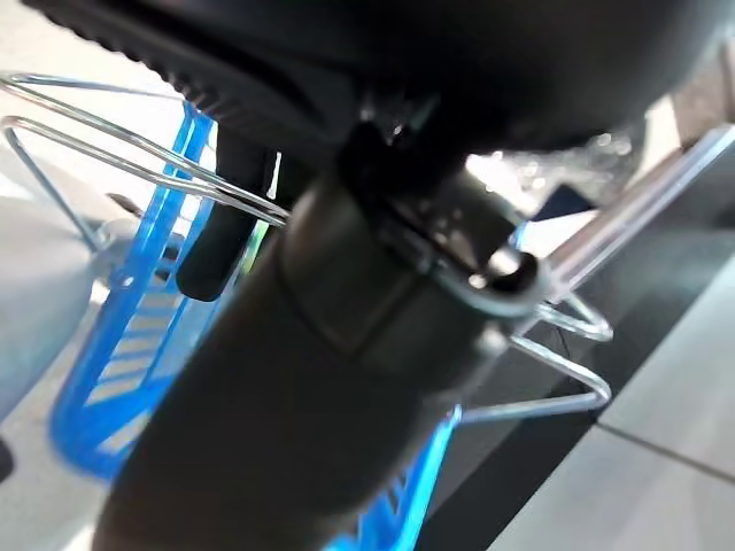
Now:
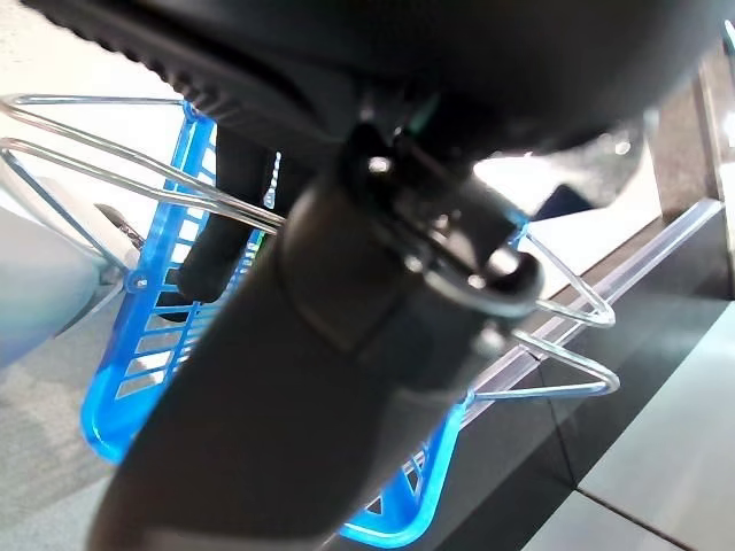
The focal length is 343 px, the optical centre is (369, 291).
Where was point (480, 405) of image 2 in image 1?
hidden
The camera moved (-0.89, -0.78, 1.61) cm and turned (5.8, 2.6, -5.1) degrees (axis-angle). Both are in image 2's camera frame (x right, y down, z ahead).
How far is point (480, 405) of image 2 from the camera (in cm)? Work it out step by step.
Match in image 1: hidden, so can't triangulate
Depth by eye ≈ 57.9 cm
